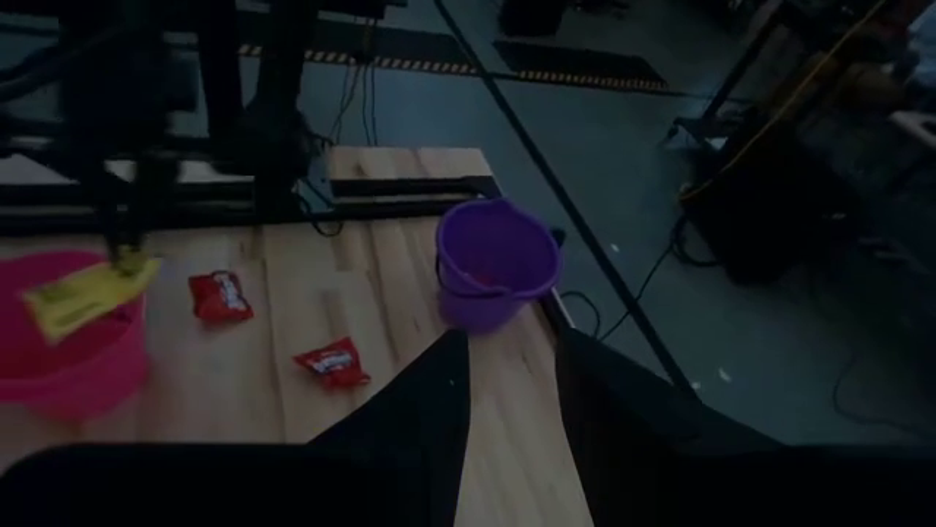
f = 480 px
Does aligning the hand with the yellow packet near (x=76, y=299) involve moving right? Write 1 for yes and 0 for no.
0

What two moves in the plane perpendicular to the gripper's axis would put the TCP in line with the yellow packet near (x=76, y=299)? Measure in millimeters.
left by 261 mm and down by 69 mm

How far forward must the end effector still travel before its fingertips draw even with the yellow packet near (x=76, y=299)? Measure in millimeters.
175 mm

